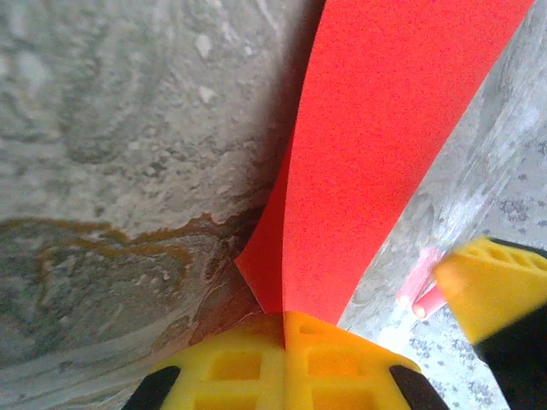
Say the depth of the red paper at x=397, y=68.
88mm.
Compared with the jaws, is the red paper at x=397, y=68 on the left or the right?
Right.
Give the vertical distance between the gripper's pointing direction and the red paper at x=397, y=68 in the hand-mounted camera view.
Up 66mm.
